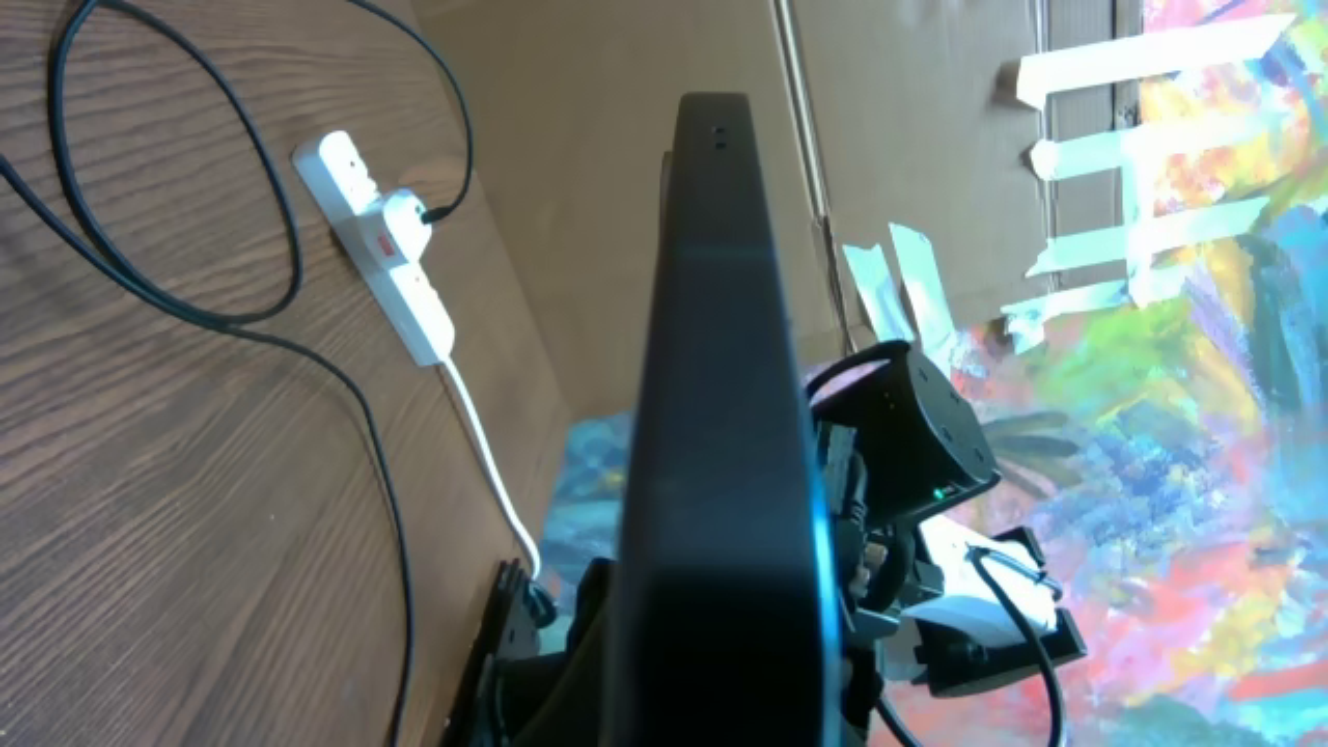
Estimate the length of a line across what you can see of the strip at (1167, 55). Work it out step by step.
Real span ≈ 33.3 cm
Opposite edges: (1018, 85), (1278, 33)
Apparent span = √((1278 - 1018)² + (85 - 33)²) = 265 px
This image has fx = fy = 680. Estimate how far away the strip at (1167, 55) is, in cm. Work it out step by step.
Distance = focal length · real span / apparent span = 680 · 33.3 / 265 = 85.4 cm
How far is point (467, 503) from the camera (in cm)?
63.0
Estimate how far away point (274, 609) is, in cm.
37.3
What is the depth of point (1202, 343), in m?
0.99
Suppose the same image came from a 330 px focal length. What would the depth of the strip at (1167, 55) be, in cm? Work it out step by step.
Distance = focal length · real span / apparent span = 330 · 33.3 / 265 = 41.5 cm
